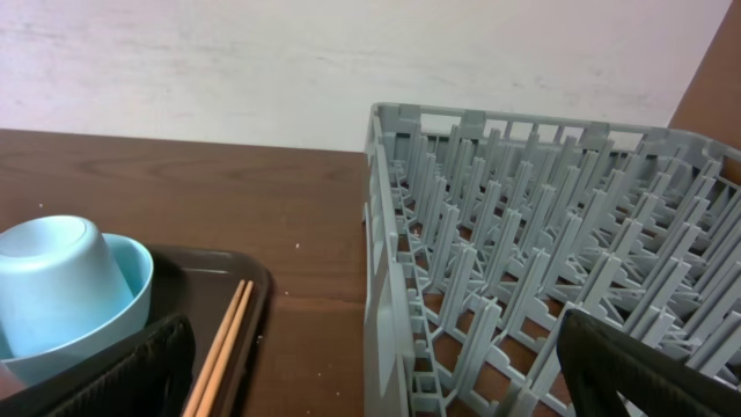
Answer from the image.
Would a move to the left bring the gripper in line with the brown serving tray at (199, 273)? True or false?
True
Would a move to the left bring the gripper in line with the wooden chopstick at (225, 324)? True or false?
True
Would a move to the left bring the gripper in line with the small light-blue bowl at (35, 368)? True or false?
True
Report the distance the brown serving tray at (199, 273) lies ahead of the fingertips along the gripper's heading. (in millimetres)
It's 213 millimetres.
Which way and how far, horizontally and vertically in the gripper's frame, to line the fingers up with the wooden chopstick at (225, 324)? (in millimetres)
Aligning the claw with the wooden chopstick at (225, 324) in the gripper's own frame takes 110 millimetres to the left and 131 millimetres down.
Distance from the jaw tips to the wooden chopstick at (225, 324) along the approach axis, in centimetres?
It's 15.1 centimetres.
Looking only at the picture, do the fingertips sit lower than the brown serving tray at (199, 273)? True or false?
True.
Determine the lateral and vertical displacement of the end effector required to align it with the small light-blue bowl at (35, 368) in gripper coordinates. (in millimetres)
Move the gripper 186 millimetres to the left and 98 millimetres down.
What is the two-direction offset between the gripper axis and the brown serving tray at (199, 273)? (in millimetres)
To line the gripper up with the brown serving tray at (199, 273) in its own frame, it should move 154 millimetres to the left and 126 millimetres down.
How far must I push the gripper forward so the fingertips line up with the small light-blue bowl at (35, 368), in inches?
3.1 inches along the approach axis.
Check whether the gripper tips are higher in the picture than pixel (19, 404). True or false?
True.
